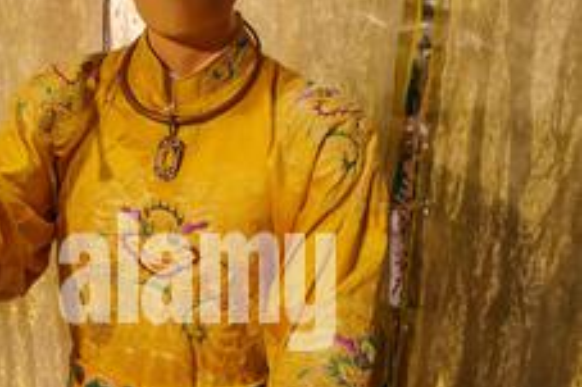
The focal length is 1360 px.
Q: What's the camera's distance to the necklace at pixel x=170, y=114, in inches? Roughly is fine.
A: The necklace at pixel x=170, y=114 sits 68 in from the camera.
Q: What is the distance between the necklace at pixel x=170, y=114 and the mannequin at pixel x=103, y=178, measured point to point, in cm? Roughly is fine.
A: The vector from the necklace at pixel x=170, y=114 to the mannequin at pixel x=103, y=178 has a length of 12 cm.
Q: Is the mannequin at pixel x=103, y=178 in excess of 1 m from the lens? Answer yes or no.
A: yes
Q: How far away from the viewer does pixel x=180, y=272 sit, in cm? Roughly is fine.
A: Pixel x=180, y=272 appears at a camera distance of 173 cm.
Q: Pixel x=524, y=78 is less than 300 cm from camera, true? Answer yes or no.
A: yes
